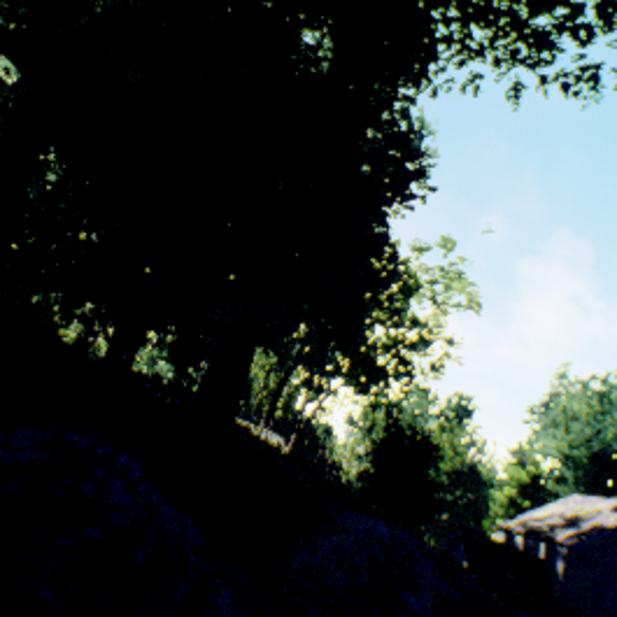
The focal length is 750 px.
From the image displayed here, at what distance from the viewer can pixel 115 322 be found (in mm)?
44516

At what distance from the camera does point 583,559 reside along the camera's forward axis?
53416 mm

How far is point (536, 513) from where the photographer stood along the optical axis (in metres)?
63.1

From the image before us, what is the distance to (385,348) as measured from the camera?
58.9 metres

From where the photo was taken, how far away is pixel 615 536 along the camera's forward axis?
177 ft

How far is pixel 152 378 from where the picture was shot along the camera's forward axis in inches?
468

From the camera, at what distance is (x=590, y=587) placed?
5322 cm

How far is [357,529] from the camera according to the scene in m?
10.8
